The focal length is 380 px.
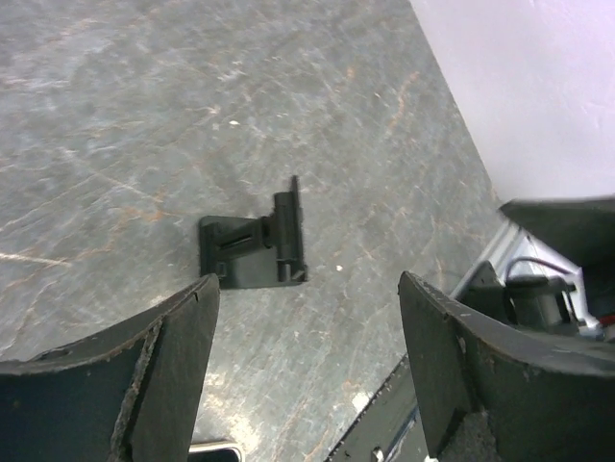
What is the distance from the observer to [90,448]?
0.067 meters

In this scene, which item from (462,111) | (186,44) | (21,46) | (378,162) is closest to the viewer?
(21,46)

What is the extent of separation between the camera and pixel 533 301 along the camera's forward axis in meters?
0.492

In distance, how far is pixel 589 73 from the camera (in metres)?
0.612

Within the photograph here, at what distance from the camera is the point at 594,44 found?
593 millimetres

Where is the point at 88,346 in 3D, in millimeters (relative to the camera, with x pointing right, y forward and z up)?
(-48, 79, -24)

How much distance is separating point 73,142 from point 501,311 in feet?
1.832

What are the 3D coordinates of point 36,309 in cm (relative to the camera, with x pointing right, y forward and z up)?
(-19.8, 26.6, -5.5)

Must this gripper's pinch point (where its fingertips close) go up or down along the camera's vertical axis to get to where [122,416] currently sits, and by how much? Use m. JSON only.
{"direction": "down", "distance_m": 0.018}

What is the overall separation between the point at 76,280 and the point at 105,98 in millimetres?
159

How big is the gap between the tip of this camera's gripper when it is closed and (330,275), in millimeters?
296

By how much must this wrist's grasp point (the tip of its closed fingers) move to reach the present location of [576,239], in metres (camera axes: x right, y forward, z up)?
(0.170, 0.089, 0.014)

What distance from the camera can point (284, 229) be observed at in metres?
0.261

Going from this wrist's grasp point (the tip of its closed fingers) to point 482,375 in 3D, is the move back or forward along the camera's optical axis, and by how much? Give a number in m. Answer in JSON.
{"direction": "back", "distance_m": 0.074}

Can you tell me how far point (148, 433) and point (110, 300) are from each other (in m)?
0.245

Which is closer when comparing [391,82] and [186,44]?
[186,44]

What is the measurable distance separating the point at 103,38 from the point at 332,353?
384 mm

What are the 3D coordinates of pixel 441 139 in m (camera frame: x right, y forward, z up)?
(0.229, 0.668, 0.166)

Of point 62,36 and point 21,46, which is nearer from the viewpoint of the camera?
point 21,46

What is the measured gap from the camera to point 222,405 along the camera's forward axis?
1.095ft

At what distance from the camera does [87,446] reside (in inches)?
2.63

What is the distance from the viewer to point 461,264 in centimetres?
62.2

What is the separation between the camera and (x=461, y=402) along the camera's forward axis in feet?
0.283

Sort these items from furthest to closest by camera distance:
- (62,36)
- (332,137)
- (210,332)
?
(332,137) → (62,36) → (210,332)

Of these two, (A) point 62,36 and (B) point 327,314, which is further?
(B) point 327,314

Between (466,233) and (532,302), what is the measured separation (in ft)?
0.613

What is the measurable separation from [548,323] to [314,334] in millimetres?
311
